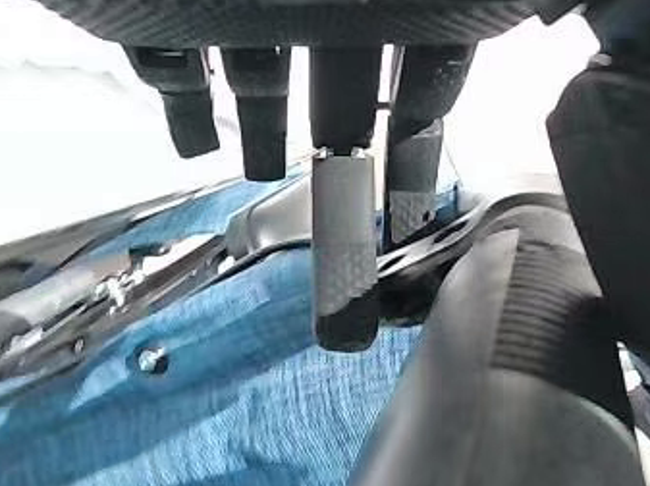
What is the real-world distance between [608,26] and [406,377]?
5.4cm

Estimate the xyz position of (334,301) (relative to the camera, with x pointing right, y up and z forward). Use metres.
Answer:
(0.002, -0.013, 0.131)

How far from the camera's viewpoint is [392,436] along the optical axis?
0.252 feet

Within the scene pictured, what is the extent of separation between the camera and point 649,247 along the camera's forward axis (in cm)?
7.9

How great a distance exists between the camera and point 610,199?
0.080 metres

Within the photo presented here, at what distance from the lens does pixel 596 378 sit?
0.267 feet

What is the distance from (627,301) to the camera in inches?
3.45

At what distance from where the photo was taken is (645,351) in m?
0.089

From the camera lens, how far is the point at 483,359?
0.082 metres

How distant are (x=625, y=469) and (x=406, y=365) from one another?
0.105 feet

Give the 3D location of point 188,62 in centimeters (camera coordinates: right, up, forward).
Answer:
(-2.9, 3.8, 12.4)

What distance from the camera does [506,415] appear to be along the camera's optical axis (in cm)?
7.3

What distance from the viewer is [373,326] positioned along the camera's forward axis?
0.438 feet

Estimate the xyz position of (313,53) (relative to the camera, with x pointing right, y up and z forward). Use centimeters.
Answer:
(-0.2, 3.9, 12.0)
